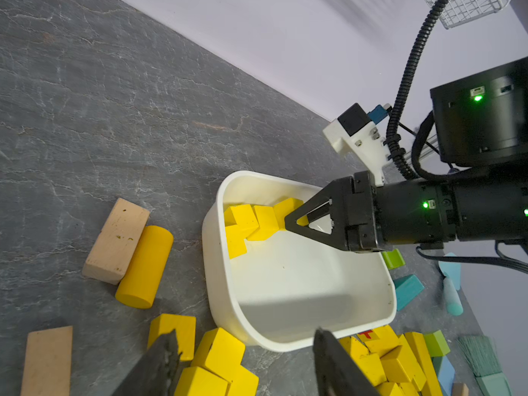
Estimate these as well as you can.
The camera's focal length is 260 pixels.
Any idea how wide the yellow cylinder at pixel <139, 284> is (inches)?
1.1 inches.

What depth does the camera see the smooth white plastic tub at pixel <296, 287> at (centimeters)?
32.4 centimeters.

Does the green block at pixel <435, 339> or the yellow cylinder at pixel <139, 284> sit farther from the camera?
The green block.

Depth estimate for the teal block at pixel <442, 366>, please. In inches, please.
15.5 inches.

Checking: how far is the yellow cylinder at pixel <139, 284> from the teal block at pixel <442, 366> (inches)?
18.5 inches.

